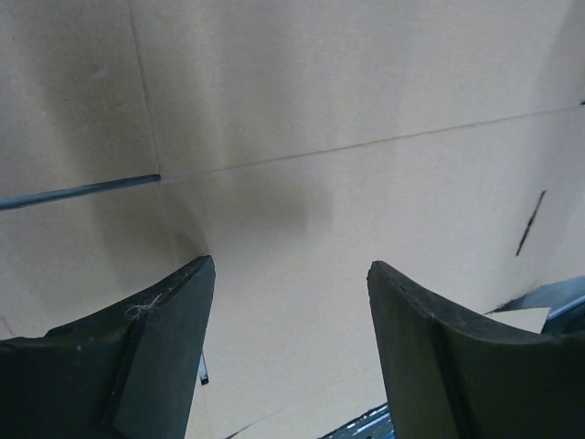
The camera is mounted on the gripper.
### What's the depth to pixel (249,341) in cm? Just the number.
19.2

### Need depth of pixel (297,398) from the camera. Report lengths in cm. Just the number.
24.2

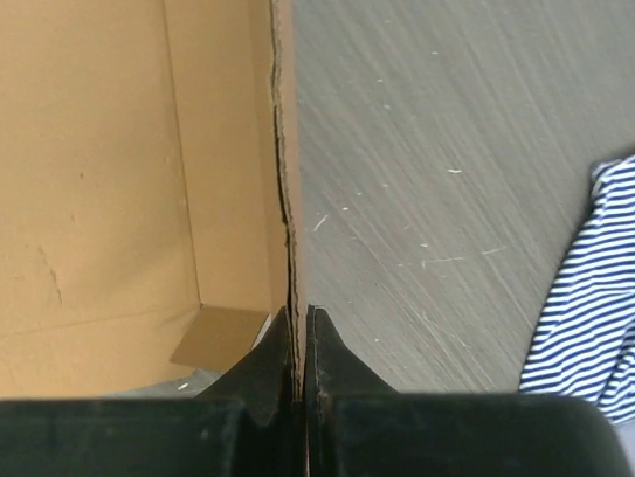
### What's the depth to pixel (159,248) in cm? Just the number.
30.3

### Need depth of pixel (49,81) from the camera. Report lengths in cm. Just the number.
26.2

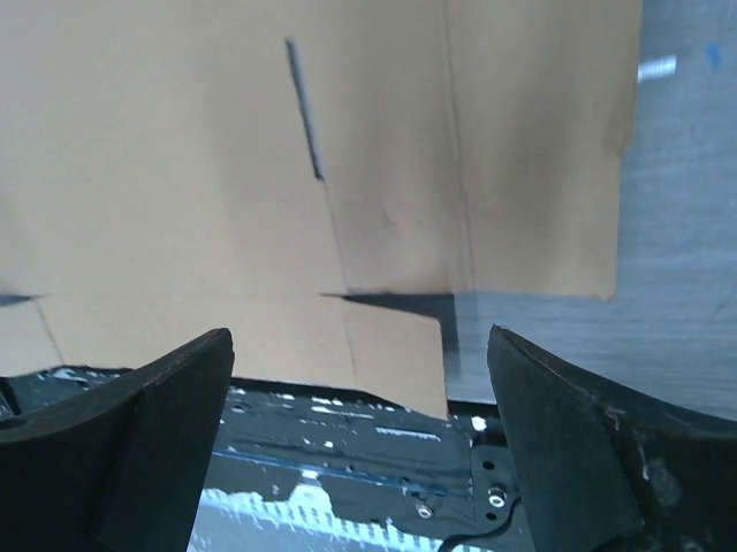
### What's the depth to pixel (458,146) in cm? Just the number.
18.5

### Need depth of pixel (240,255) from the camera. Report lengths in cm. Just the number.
24.8

